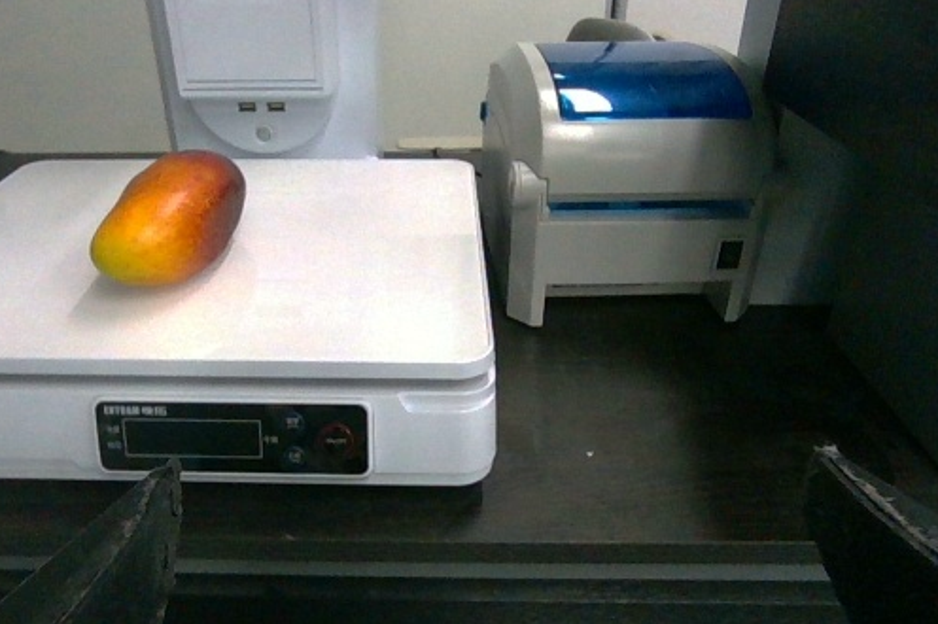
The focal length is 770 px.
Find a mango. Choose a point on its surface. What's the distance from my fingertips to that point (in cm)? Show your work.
Where the fingertips would meet: at (480, 490), depth ≈ 10.1 cm
Mango: at (169, 218), depth ≈ 39.6 cm
Ahead = object depth − fingertip depth = 39.6 − 10.1 = 29.5 cm
Right of the fingertips ≈ -13.4 cm
Down from the fingertips ≈ -7.4 cm
Straight-line distance = √(ahead² + right² + down²) = √(29.5² + (-13.4)² + (-7.4)²) = 33.2 cm
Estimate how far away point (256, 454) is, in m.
0.372
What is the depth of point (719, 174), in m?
0.492
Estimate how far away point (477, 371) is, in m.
0.367
